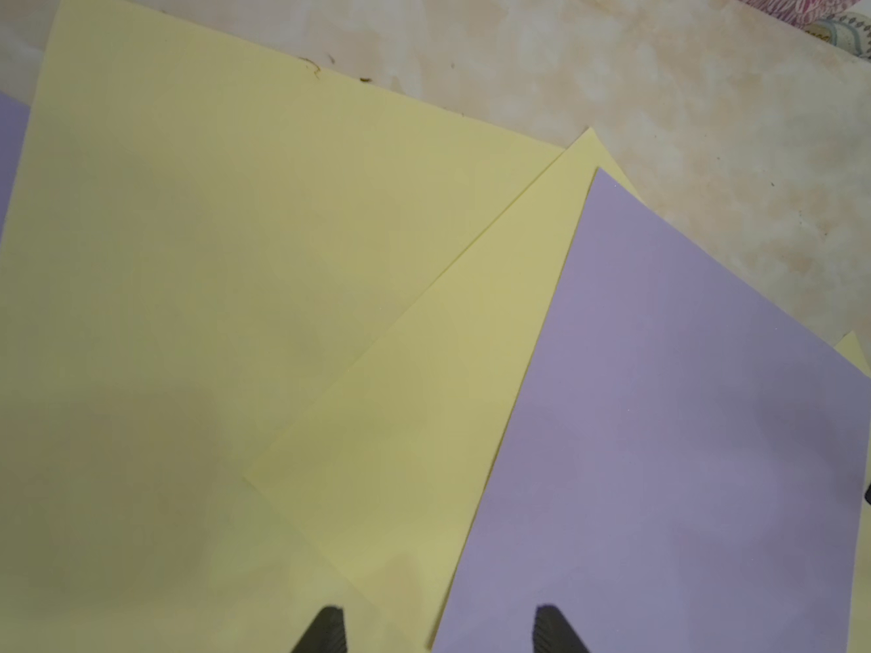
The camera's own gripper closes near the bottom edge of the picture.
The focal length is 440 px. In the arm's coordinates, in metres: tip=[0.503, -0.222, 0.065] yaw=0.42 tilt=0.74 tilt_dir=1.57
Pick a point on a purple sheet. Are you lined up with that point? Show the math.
Purple sheet: pixel (668, 509)
Where the gripper would land if lowered vertically: (388, 583)
Offset right in the image ≈ 0.118 m
Offset up in the image ≈ 0.019 m
Image right, in the arm's axes = (cos(yaw), sin(yaw)) = (cos(0.42), sin(0.42)) = (0.913, 0.408)
Image up, in the arm's axes = (-sin(yaw), cos(yaw)) = (-0.408, 0.913)
Move = offset right * image right + offset up * image up = 0.118 * (0.913, 0.408) + 0.019 * (-0.408, 0.913) = (0.100, 0.065) m
Goal = tip + move = (0.503, -0.222) + (0.100, 0.065) = (0.603, -0.157) m
Distance to move = sqrt(0.100^2 + 0.065^2) = 0.119 m
Lined up (within 0.02 m)? 0.119 >= 0.02, so no
